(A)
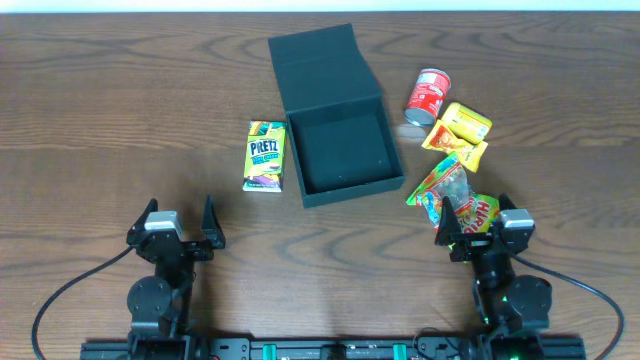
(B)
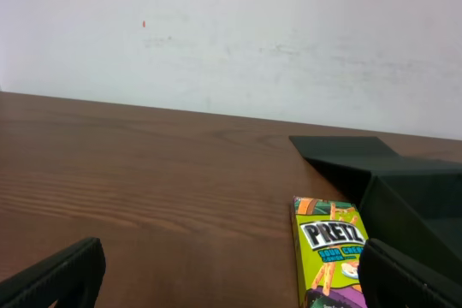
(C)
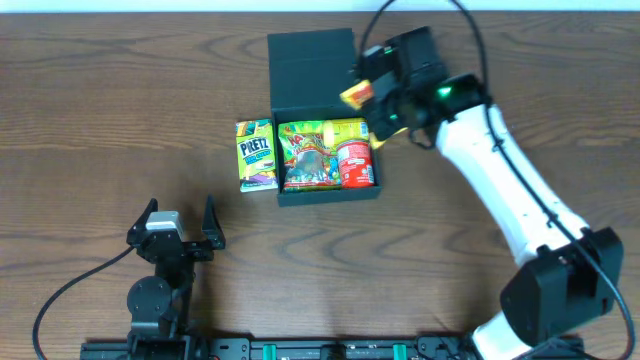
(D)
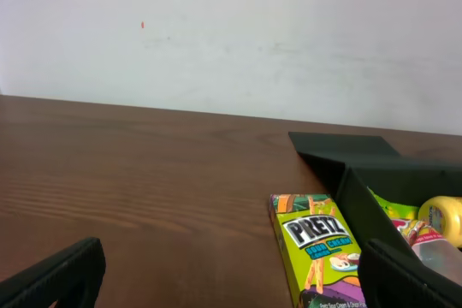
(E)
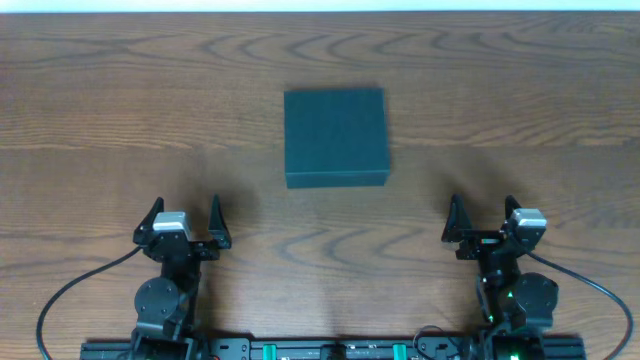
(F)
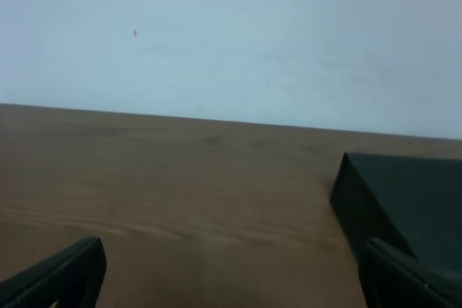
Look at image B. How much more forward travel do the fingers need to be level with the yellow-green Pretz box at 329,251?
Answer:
about 0.131 m
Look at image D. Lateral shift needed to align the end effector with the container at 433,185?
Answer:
0.252 m right
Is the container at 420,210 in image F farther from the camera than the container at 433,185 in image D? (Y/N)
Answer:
N
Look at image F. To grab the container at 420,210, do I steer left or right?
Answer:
right
